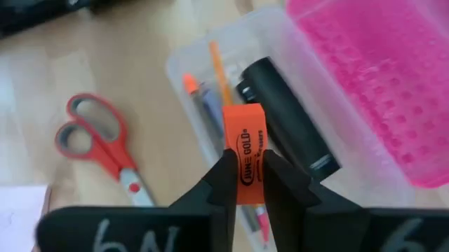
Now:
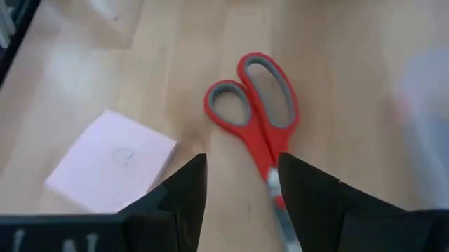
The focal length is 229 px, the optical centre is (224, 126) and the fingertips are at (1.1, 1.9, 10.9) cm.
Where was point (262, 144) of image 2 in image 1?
[107, 157]
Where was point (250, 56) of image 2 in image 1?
[73, 98]
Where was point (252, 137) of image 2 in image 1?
[99, 155]
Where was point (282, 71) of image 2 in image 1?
[102, 100]
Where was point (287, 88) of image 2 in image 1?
[110, 110]
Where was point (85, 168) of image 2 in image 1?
out of view
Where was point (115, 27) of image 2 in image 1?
out of view
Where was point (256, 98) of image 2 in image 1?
[90, 126]
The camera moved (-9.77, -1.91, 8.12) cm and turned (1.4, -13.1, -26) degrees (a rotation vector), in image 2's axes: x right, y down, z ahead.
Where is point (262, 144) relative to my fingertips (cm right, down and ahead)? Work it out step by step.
Match in image 1: (107, 157)
Lens distortion: small
Without the rotation = (107, 157) rotated by (-1.4, 13.1, 26) degrees = (163, 121)
Parallax in x = 163 - 262 = -99 px
Pixels from centre = 163 - 224 = -61 px
Depth = (focal length * move right - pixels from centre * move ahead) / parallax = (229 * (-9.77) - (-61) * 8.12) / (-99) = (-2237.33 - (-495.32)) / (-99) = -1742.01 / (-99) = 17.6 cm
Right of the camera = (x - centre x) * depth / focal length = (262 - 224) * 17.6 / 229 = 2.9 cm
Down from the camera = (y - centre y) * depth / focal length = (144 - 126) * 17.6 / 229 = 1.4 cm
Offset = (right, down, depth) - fingertips = (2.9, 1.4, 17.6) - (1.1, 1.9, 10.9) = (1.8, -0.5, 6.7) cm
Between the fingers? no
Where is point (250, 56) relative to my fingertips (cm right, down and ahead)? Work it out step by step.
Match in image 1: (73, 98)
Lens distortion: small
Without the rotation = (73, 98) rotated by (-1.4, 13.1, 26) degrees = (161, 60)
Parallax in x = 161 - 250 = -89 px
Pixels from centre = 161 - 224 = -63 px
Depth = (focal length * move right - pixels from centre * move ahead) / parallax = (229 * (-9.77) - (-63) * 8.12) / (-89) = (-2237.33 - (-511.56)) / (-89) = -1725.77 / (-89) = 19.4 cm
Right of the camera = (x - centre x) * depth / focal length = (250 - 224) * 19.4 / 229 = 2.2 cm
Down from the camera = (y - centre y) * depth / focal length = (56 - 126) * 19.4 / 229 = -5.9 cm
Offset = (right, down, depth) - fingertips = (2.2, -5.9, 19.4) - (1.1, 1.9, 10.9) = (1.1, -7.8, 8.5) cm
Between the fingers? no
